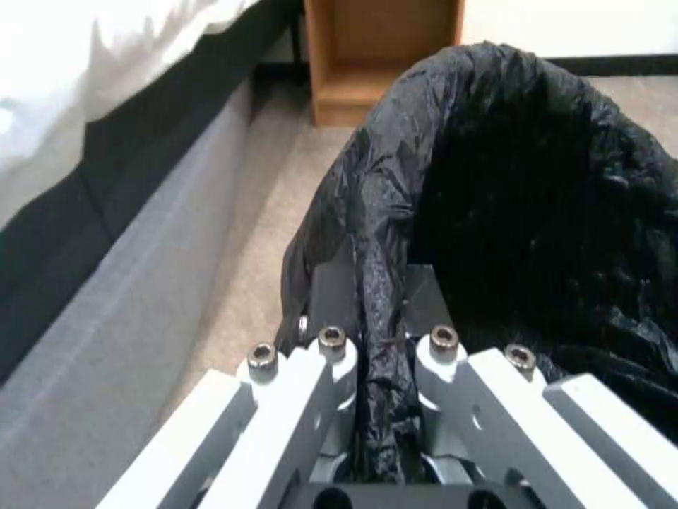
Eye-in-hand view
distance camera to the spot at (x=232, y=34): 676 mm
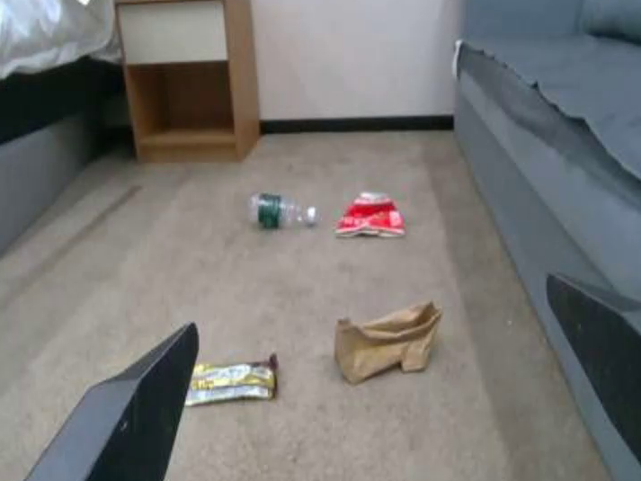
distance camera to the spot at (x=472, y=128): 1300 mm
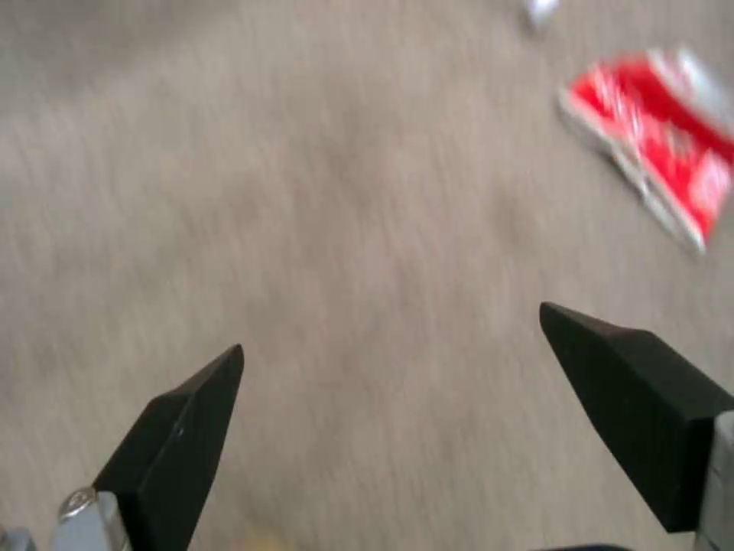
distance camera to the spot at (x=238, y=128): 289 mm
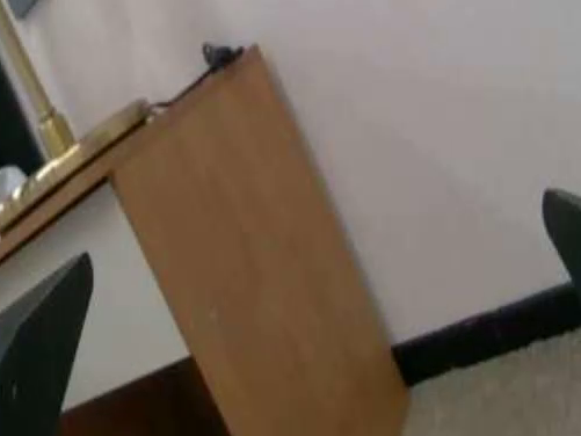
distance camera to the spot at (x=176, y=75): 842 mm
